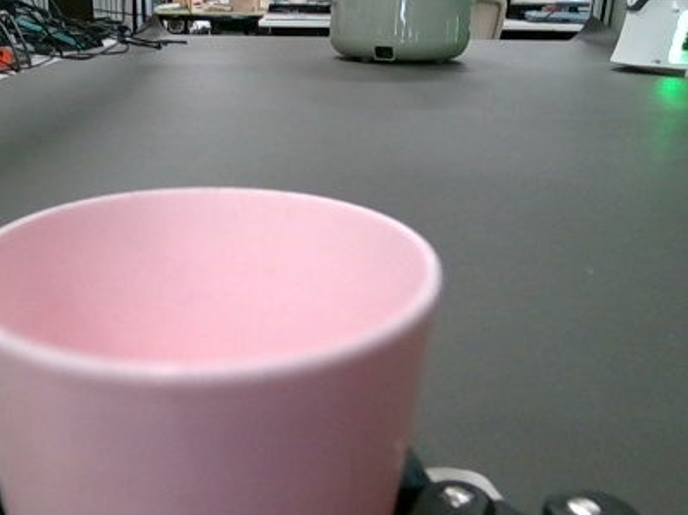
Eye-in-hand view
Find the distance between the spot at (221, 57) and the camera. about 117.5 cm
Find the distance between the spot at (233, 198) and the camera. about 13.6 cm
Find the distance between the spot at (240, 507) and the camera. about 8.7 cm
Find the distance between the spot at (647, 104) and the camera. about 79.2 cm
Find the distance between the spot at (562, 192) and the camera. about 44.1 cm
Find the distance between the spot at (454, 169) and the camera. about 48.2 cm
